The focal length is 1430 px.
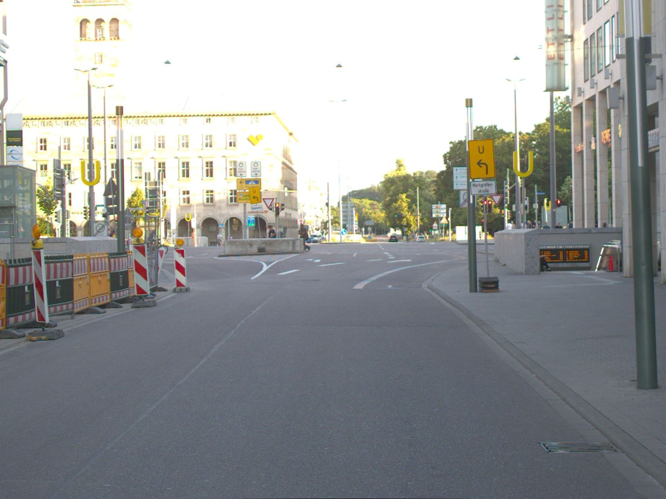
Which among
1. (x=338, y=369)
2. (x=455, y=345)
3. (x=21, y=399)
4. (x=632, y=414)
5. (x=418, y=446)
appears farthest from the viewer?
(x=455, y=345)

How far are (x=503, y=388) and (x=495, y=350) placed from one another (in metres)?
4.45

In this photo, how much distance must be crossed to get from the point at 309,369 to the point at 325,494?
7.43m

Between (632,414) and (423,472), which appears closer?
(423,472)

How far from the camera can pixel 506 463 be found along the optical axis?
9.66 meters

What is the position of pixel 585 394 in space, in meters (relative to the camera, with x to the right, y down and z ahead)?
(2.38, 1.35, 13.44)

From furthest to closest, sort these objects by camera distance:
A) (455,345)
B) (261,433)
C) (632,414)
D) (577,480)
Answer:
(455,345) → (632,414) → (261,433) → (577,480)

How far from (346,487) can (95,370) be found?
7.91 meters

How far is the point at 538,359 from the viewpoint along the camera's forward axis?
17.0 metres

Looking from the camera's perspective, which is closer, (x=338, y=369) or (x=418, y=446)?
(x=418, y=446)

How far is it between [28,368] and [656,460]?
9.12 metres

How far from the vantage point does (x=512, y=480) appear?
903 centimetres

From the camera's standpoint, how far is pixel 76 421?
1165 cm

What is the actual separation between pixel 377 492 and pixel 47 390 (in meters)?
6.47

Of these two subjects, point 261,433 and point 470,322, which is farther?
point 470,322

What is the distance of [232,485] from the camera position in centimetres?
872

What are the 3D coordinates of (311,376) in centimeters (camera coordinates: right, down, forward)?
(-23, 135, 1526)

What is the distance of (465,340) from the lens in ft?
66.7

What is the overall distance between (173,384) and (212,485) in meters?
5.62

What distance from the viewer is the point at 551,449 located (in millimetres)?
10406

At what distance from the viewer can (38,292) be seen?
21.5 metres

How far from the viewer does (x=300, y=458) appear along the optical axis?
9.79 m

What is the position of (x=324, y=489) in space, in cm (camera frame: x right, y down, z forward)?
(-5, 144, 866)
